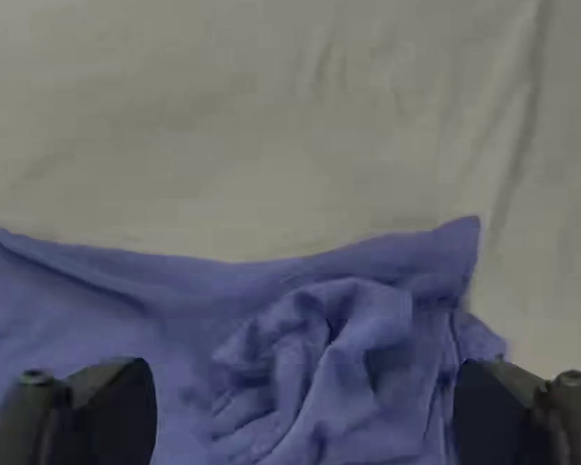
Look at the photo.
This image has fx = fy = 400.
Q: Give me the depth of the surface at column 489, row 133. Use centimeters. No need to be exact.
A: Roughly 30 cm.
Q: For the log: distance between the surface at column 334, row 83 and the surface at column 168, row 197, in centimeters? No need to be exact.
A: Roughly 18 cm.
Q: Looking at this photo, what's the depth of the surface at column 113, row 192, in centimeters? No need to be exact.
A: Roughly 34 cm.
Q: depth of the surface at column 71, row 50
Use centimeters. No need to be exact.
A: Roughly 47 cm.
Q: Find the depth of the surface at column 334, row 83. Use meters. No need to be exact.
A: Roughly 0.35 m.
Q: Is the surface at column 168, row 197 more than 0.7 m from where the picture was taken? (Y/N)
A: N.
